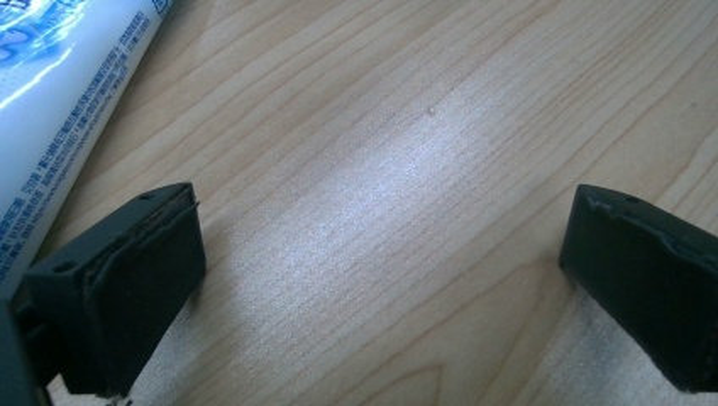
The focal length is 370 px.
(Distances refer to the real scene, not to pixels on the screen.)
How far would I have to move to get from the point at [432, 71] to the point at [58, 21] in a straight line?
109 mm.
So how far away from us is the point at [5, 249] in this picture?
81 mm.
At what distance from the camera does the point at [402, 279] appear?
96 mm.
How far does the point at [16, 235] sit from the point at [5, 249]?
3 mm.
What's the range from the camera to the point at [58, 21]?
99 mm.
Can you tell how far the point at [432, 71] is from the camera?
123 mm.
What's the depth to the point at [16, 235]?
83 mm.
